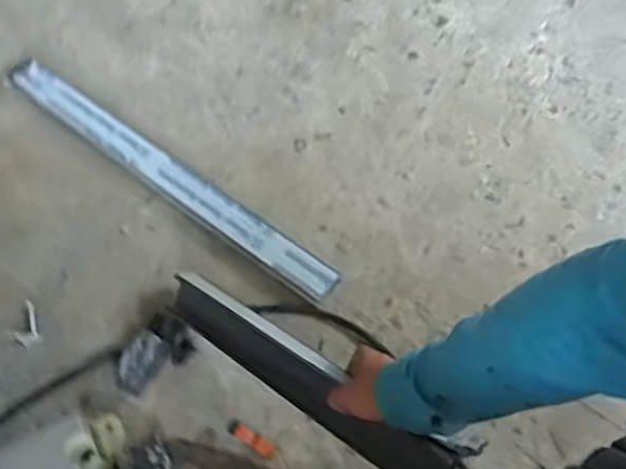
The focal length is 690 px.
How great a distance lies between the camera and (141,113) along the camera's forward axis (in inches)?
41.23

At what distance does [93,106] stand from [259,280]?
15.66 inches

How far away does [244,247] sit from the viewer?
928 millimetres

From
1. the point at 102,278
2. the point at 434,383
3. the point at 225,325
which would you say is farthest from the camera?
the point at 102,278

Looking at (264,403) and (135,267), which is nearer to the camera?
(264,403)

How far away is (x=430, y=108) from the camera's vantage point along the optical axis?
105.4 centimetres

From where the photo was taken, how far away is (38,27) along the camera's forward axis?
1201mm

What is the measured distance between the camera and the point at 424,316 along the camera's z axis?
88.0 cm

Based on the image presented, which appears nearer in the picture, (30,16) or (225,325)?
(225,325)

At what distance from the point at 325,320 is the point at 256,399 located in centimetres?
13.2

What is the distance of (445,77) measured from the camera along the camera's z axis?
42.54 inches

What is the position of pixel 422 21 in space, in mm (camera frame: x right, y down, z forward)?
(180, -352, 1140)

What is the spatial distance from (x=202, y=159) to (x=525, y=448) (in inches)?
23.52

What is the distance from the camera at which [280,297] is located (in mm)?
917

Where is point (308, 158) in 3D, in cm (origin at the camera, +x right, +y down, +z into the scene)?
(-0.6, -11.2, 101.9)

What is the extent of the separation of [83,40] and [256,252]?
0.540 m

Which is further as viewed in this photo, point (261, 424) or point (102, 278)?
point (102, 278)

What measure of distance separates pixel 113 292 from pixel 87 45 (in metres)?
0.488

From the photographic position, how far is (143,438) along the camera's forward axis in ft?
2.652

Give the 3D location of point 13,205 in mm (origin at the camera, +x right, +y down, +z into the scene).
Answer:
(-438, -42, 1011)

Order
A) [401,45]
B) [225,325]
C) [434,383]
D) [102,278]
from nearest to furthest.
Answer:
[434,383], [225,325], [102,278], [401,45]

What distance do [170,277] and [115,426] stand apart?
0.206m

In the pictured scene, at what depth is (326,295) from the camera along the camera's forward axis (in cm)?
89.3
